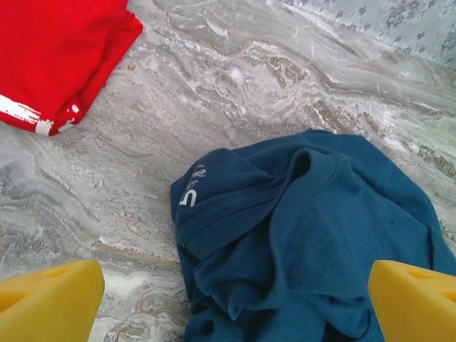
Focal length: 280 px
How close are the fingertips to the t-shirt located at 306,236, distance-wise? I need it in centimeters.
about 9.1 centimeters
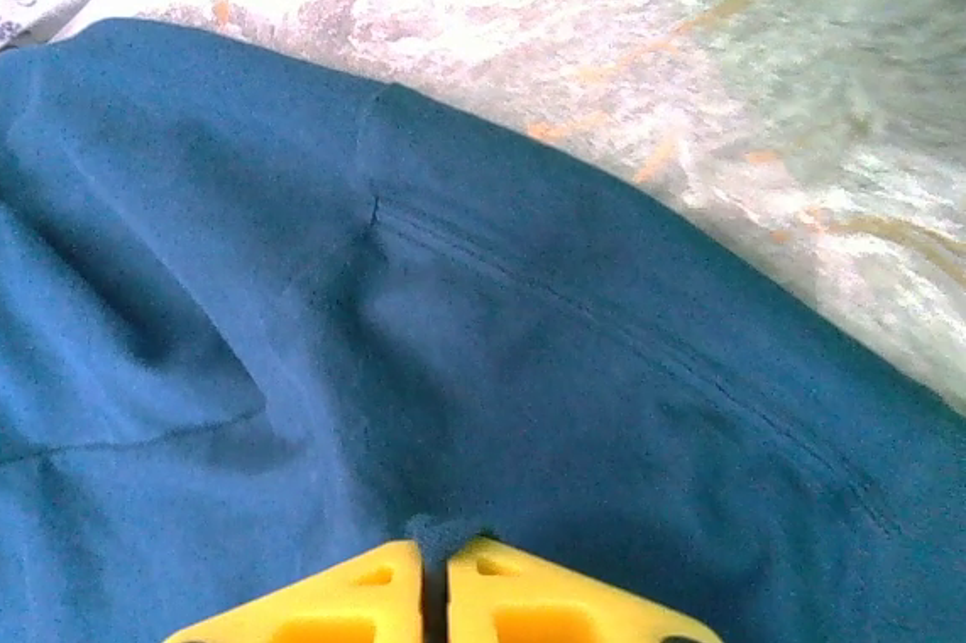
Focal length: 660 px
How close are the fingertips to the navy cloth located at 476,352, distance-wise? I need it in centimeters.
about 5.9 centimeters
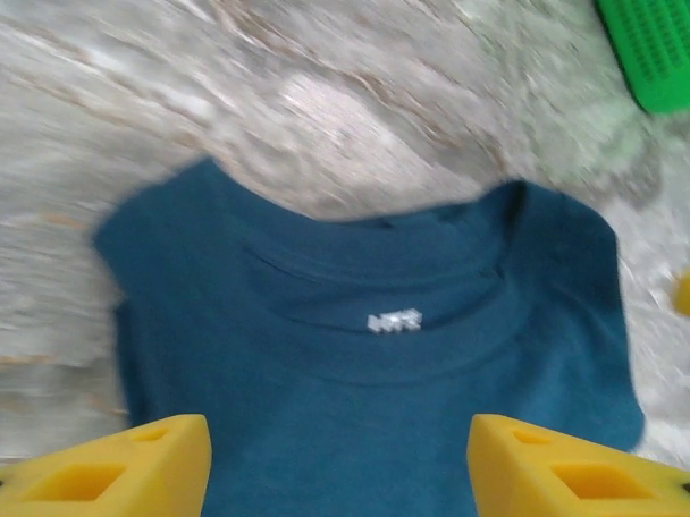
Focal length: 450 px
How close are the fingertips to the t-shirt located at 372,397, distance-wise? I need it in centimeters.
about 9.2 centimeters
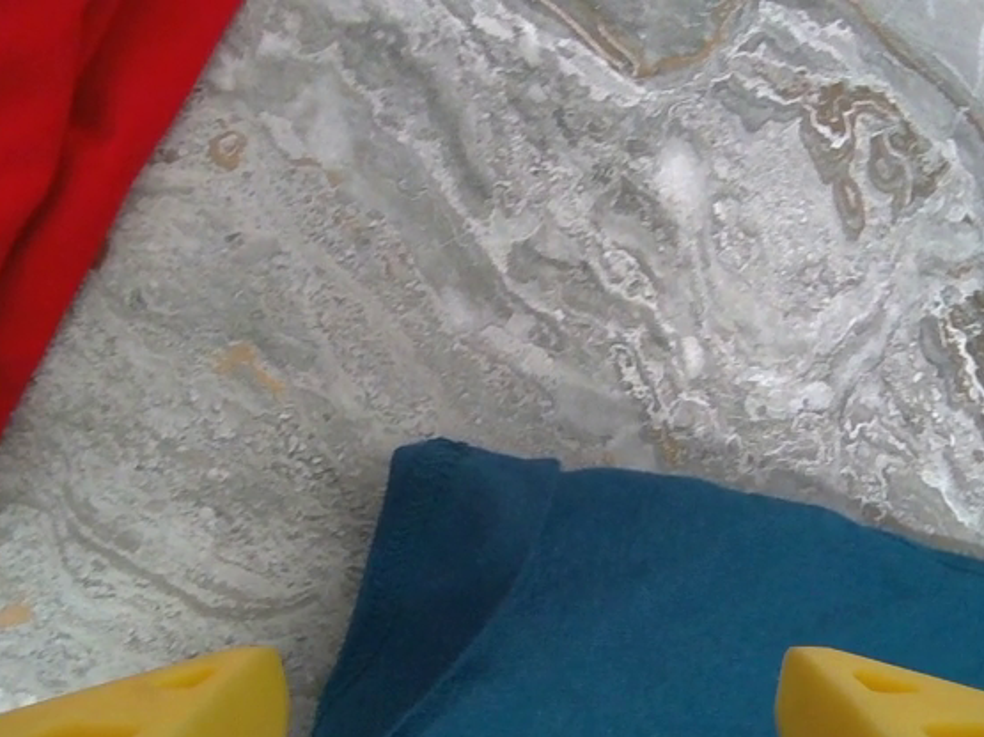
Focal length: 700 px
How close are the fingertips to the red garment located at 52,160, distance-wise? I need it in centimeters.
about 11.9 centimeters
